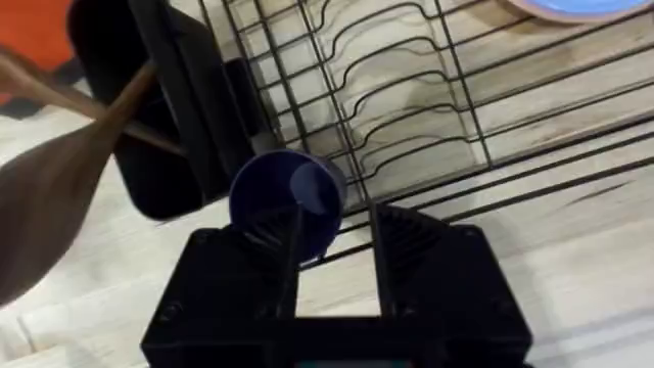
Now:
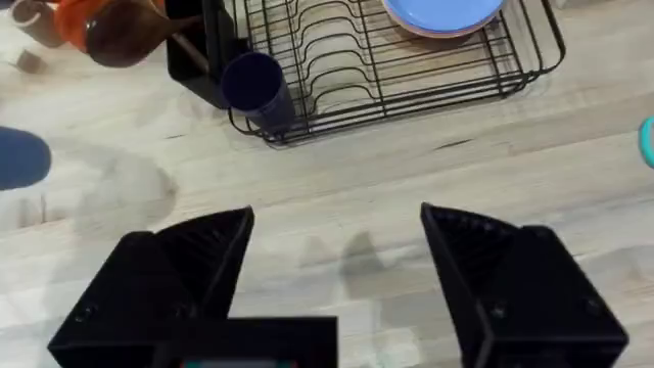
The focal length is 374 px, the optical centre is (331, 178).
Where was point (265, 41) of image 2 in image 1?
[267, 49]
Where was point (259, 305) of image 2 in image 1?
out of view
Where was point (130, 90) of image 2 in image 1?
hidden
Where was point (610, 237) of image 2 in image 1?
out of view
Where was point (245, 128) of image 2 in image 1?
hidden
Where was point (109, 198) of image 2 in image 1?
[107, 316]
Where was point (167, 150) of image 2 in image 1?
[163, 243]
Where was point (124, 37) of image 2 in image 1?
[22, 250]
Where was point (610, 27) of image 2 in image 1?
out of view
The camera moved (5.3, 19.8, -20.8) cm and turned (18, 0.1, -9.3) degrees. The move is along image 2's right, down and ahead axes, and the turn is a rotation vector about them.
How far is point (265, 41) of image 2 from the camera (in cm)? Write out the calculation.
Match in image 1: (267, 49)
Lens distortion: small
With the camera's turn undone = (267, 49) rotated by (-18, -0.1, 9.3) degrees = (281, 163)
Shift in y = 163 - 41 = 122 px
Pixels from centre = 163 - 178 = -15 px
Depth = (focal length * move down - pixels from centre * move ahead) / shift = (374 * 19.8 - (-15) * (-20.8)) / 122 = (7405.2 - 312) / 122 = 7093.2 / 122 = 58.1 cm
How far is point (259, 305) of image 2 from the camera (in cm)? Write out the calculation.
Match in image 1: out of view, so can't triangulate
Depth ≈ 49.2 cm
